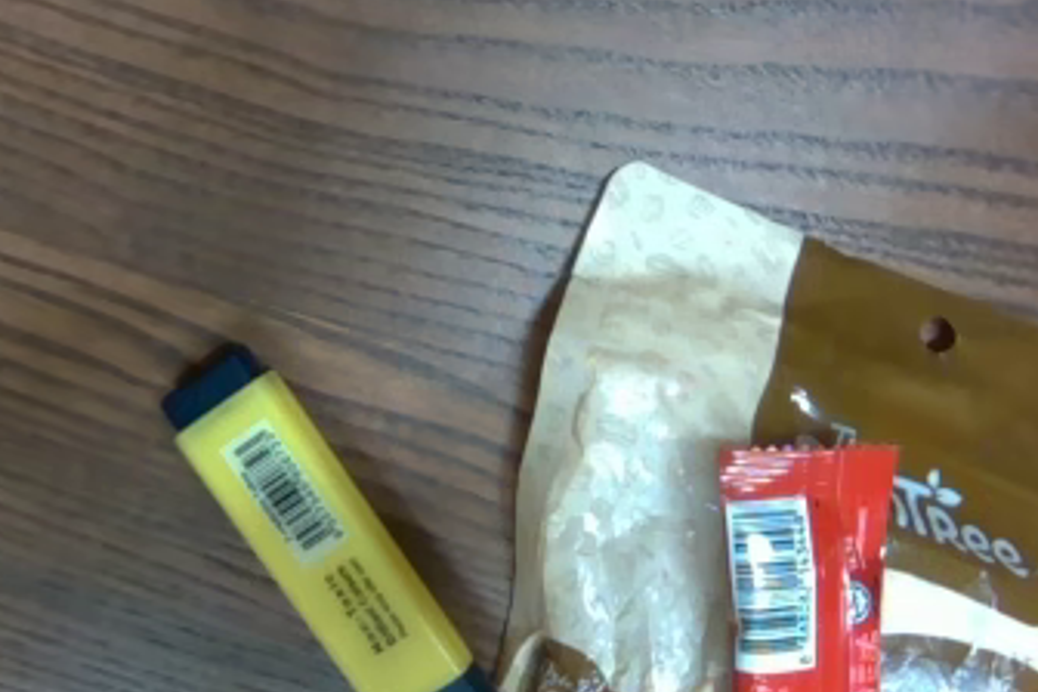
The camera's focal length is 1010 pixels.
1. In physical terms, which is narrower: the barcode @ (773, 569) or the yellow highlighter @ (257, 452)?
the barcode
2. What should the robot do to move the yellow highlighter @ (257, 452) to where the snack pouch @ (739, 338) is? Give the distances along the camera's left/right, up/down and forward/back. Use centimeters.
10 cm right, 2 cm up and 0 cm back
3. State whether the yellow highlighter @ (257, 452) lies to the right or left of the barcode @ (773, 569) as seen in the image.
left
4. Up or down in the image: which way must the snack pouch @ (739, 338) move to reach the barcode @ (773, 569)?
down
